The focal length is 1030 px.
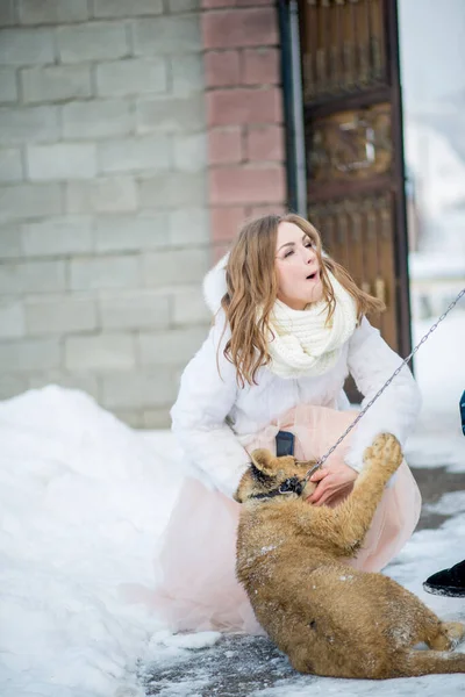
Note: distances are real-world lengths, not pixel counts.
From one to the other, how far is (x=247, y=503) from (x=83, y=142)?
451cm

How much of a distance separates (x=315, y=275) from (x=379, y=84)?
14.1ft

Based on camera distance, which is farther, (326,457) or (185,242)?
(185,242)

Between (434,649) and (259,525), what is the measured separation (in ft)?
1.82

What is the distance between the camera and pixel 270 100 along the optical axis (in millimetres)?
6633

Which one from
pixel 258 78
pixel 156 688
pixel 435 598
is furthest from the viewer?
pixel 258 78

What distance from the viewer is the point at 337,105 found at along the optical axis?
281 inches

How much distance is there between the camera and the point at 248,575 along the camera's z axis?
2.76m

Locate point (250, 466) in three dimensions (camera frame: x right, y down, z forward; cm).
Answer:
(5, 34, 294)

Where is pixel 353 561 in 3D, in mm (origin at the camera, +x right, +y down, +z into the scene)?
(353, 619, 2998)

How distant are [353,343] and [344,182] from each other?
4.18m

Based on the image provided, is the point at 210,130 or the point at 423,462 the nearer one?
the point at 423,462

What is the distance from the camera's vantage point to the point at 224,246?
6.70m

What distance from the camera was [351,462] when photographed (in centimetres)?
294

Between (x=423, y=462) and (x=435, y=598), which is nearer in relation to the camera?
(x=435, y=598)

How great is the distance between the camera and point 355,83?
7090mm

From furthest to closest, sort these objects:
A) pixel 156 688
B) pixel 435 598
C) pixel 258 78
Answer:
pixel 258 78 → pixel 435 598 → pixel 156 688

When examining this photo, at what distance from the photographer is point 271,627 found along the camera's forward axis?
2.65 meters

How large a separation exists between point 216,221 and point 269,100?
842 mm

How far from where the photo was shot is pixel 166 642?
3041mm

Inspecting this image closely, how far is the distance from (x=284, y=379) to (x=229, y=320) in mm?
250

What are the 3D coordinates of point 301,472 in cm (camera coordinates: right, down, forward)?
(19, 34, 288)

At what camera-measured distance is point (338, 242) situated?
288 inches
